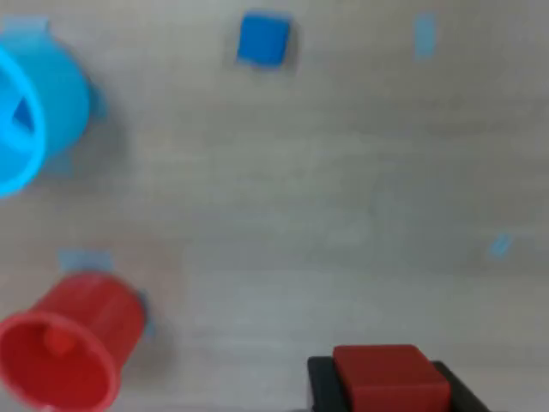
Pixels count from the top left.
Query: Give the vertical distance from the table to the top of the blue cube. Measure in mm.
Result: 27 millimeters
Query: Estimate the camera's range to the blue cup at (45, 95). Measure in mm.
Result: 294 millimeters
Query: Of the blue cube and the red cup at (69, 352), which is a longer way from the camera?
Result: the red cup
